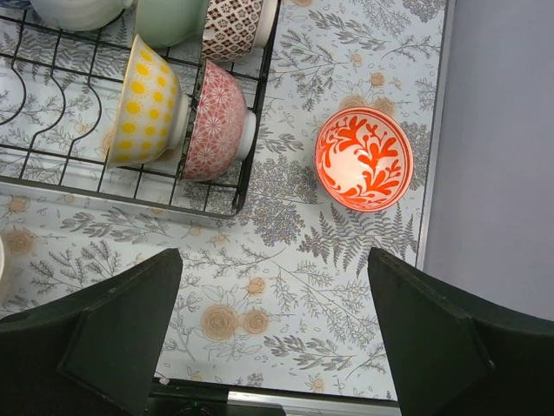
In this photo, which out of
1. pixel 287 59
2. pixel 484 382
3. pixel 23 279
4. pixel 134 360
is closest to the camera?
pixel 484 382

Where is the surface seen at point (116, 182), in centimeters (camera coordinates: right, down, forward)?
(-17.2, -2.8, 36.6)

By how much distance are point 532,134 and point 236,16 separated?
0.317 m

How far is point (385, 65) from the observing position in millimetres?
450

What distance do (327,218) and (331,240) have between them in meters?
0.028

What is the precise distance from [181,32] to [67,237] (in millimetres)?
236

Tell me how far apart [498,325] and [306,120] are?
0.376 meters

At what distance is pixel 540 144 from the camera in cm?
33.7

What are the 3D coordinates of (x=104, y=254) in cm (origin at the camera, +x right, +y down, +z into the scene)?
(-18.1, 4.9, 35.7)

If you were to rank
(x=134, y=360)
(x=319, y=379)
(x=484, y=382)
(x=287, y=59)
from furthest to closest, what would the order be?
(x=287, y=59) → (x=319, y=379) → (x=134, y=360) → (x=484, y=382)

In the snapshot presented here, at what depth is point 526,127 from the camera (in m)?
0.356

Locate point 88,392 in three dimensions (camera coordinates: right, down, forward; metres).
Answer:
(-0.043, 0.042, 0.077)

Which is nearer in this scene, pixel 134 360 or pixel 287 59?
pixel 134 360

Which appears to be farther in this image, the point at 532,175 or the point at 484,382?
the point at 532,175

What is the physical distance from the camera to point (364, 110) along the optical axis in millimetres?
372

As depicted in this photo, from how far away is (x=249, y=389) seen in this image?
376 mm

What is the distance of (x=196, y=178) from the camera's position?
1.027 ft

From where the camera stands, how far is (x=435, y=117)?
45.8 cm

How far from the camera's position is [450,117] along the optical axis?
1.542ft

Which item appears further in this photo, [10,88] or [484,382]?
[10,88]

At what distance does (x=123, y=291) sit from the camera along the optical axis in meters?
0.094

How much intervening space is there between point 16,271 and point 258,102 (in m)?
0.302

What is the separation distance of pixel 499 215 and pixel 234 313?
312mm
